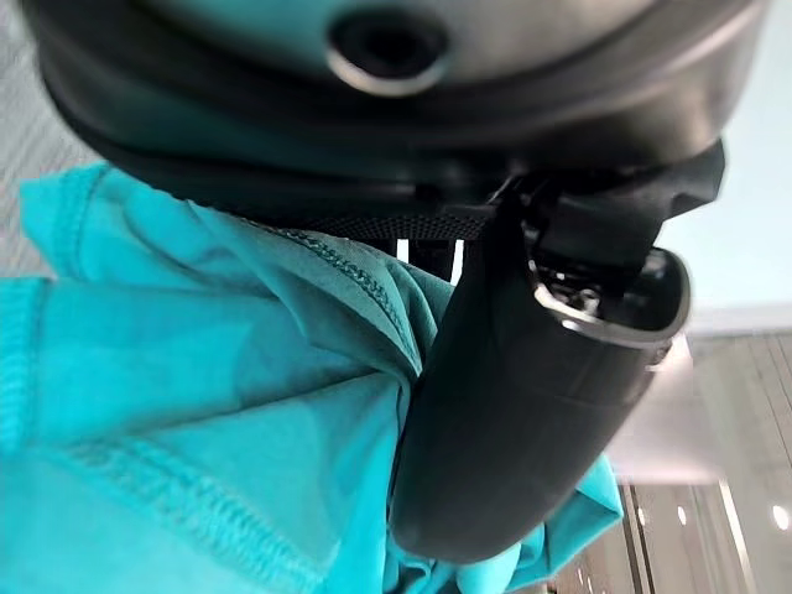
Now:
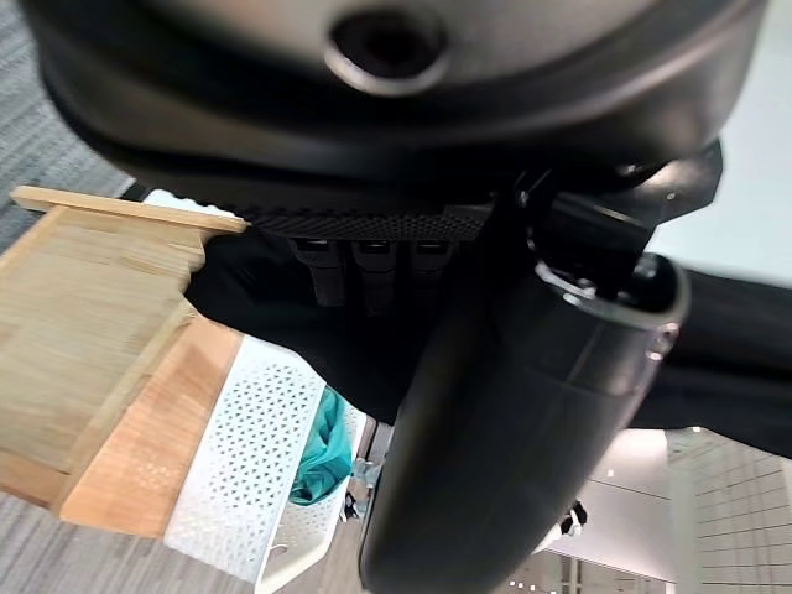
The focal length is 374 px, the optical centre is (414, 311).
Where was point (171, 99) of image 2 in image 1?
on the gripper
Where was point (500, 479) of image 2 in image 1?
on the gripper
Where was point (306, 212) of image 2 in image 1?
on the gripper
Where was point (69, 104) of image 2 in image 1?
on the gripper
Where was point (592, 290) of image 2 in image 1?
on the gripper
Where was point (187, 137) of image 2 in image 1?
on the gripper
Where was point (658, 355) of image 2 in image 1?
on the gripper
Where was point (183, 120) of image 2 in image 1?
on the gripper
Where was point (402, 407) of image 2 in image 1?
on the gripper
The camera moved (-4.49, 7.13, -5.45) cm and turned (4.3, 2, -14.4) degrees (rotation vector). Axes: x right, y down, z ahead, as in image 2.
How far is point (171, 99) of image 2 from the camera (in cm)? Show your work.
Same point in image 1: it moves with the camera, so can't triangulate
Estimated depth ~ 5.5 cm
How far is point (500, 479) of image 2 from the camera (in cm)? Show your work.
Same point in image 1: it moves with the camera, so can't triangulate
Estimated depth ~ 7.9 cm
